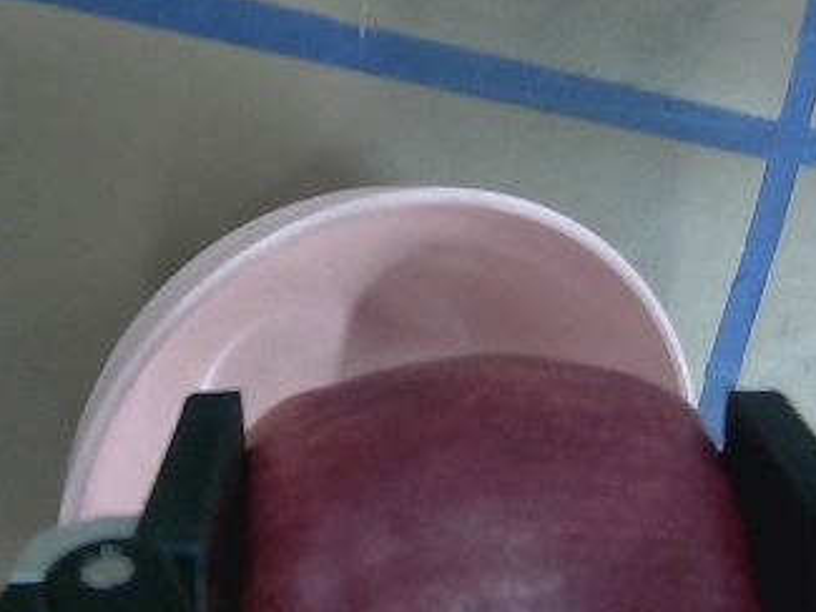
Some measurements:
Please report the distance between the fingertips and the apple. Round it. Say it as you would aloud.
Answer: three centimetres
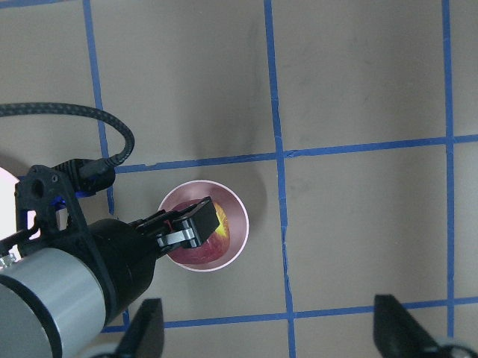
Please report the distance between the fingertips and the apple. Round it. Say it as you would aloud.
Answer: twenty-eight centimetres
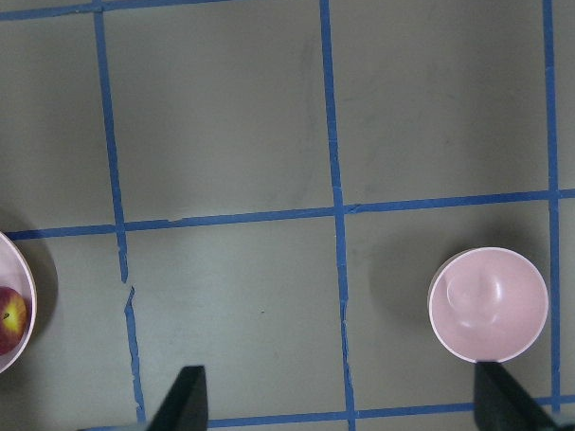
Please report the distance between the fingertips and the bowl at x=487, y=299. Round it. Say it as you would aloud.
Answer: thirty-eight centimetres
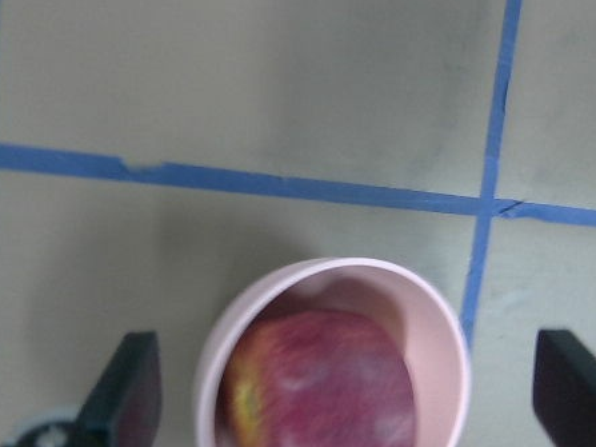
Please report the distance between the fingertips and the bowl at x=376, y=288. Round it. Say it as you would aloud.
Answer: twelve centimetres
